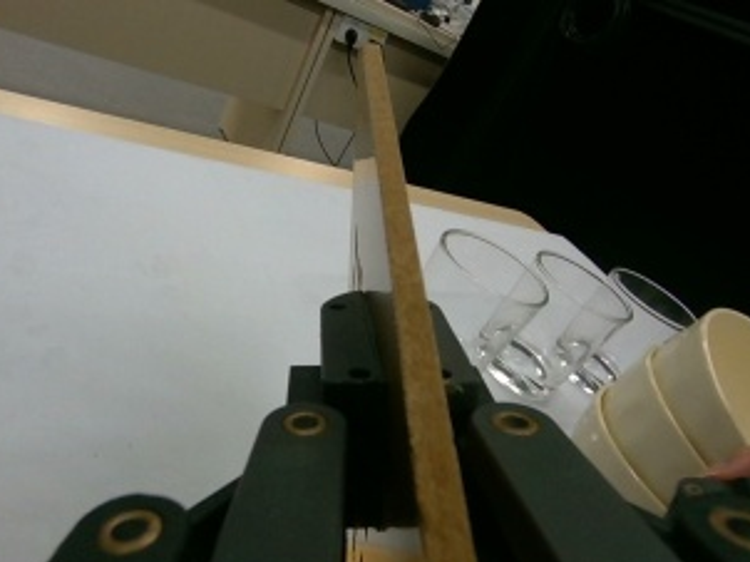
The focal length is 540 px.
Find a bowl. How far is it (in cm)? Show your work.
Position in the image: (664, 458)
Opposite edges: (619, 445), (675, 418)
Size in pixels = √((675 − 619)² + (445 − 418)²) = 62 px
Real size ≈ 2.9 cm
Distance from the camera = focal length × real size ÷ size in pixels = 540 × 2.9 ÷ 62 = 25.3 cm
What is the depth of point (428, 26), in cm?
180.5
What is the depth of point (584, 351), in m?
0.359
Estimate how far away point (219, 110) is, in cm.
244.3
